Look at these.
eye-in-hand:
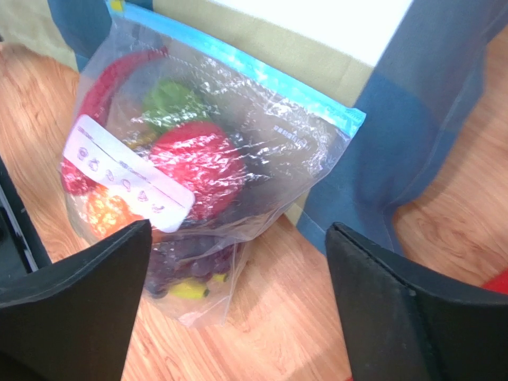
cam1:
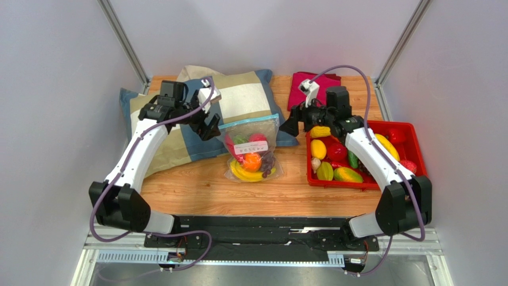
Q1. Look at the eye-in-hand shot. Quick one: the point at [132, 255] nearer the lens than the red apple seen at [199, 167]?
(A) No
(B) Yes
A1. (B) Yes

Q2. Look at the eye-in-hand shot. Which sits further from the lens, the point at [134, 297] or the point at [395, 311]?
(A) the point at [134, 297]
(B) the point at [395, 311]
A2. (A) the point at [134, 297]

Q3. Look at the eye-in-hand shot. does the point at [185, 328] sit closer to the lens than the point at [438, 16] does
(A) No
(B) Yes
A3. (A) No

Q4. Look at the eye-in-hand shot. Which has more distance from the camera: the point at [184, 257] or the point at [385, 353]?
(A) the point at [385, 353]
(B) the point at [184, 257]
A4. (B) the point at [184, 257]

